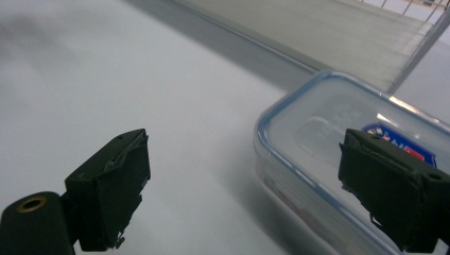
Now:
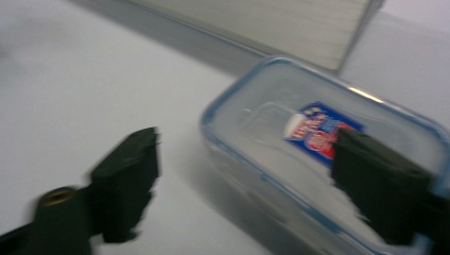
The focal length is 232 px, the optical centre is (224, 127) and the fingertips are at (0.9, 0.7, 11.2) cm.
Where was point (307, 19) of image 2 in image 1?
[356, 37]
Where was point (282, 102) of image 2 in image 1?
[341, 119]
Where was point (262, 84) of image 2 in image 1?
[319, 98]
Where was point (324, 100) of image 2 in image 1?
[386, 121]
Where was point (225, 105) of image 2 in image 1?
[280, 115]
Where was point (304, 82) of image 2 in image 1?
[363, 100]
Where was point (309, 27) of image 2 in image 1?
[358, 45]
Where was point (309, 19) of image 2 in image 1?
[358, 38]
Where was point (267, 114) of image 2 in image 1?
[325, 129]
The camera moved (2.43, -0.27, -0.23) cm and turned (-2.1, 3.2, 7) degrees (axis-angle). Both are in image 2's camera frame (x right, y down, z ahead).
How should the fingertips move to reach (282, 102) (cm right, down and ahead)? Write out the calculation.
Match in image 1: (341, 119)
Lens distortion: small
With the camera's turn undone = (341, 119) rotated by (2.1, -3.2, -7) degrees = (323, 98)
Parallax in x = 323 - 282 = 41 px
Pixels from centre = 323 - 224 = 99 px
Depth = (focal length * move right - pixels from centre * move ahead) / parallax = (232 * 2.43 - 99 * (-0.23)) / 41 = (563.76 - (-22.77)) / 41 = 586.53 / 41 = 14.3 cm
Right of the camera = (x - centre x) * depth / focal length = (282 - 224) * 14.3 / 232 = 3.6 cm
Down from the camera = (y - centre y) * depth / focal length = (102 - 127) * 14.3 / 232 = -1.5 cm
From the fingertips = (right, down, depth) - fingertips = (3.6, -1.5, 14.3) - (0.9, 0.7, 11.2) = (2.7, -2.2, 3.1) cm
Would closing now pinch that exact spot? no
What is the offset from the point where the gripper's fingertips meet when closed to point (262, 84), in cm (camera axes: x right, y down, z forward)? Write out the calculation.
Match in image 1: (319, 98)
Lens distortion: small
With the camera's turn undone = (319, 98) rotated by (2.1, -3.2, -7) degrees = (300, 80)
Parallax in x = 300 - 262 = 38 px
Pixels from centre = 300 - 224 = 76 px
Depth = (focal length * move right - pixels from centre * move ahead) / parallax = (232 * 2.43 - 76 * (-0.23)) / 38 = (563.76 - (-17.48)) / 38 = 581.24 / 38 = 15.3 cm
Right of the camera = (x - centre x) * depth / focal length = (262 - 224) * 15.3 / 232 = 2.5 cm
Down from the camera = (y - centre y) * depth / focal length = (84 - 127) * 15.3 / 232 = -2.8 cm
From the fingertips = (right, down, depth) - fingertips = (2.5, -2.8, 15.3) - (0.9, 0.7, 11.2) = (1.6, -3.5, 4.1) cm
Would closing now pinch that exact spot? no
